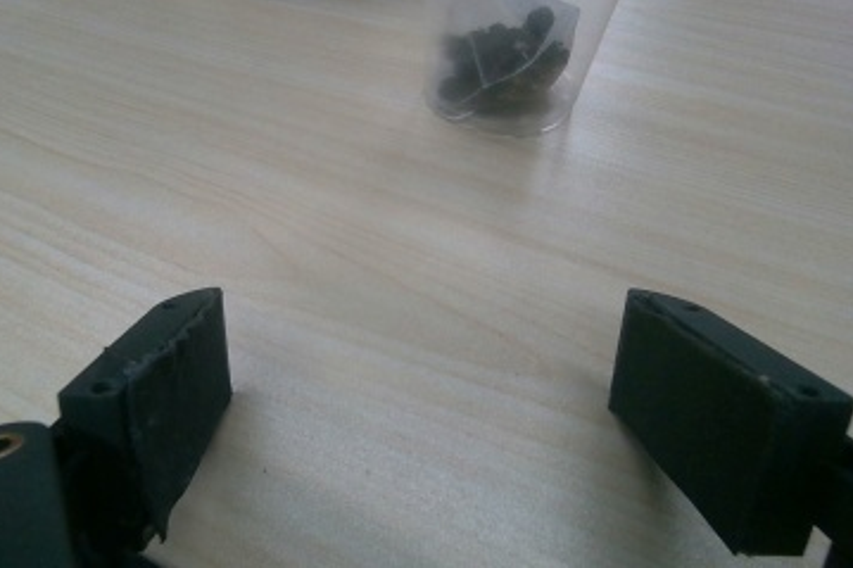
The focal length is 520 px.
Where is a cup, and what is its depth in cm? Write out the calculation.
Position in the image: (514, 43)
Edges: (431, 66), (588, 66)
Span in pixels = 588 - 431 = 157 px
Real span ≈ 4.5 cm
Distance from the camera = focal length · real span / span in pixels = 520 · 4.5 / 157 = 14.9 cm
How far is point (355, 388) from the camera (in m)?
0.105
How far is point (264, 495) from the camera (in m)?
0.091
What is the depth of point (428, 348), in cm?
11.1
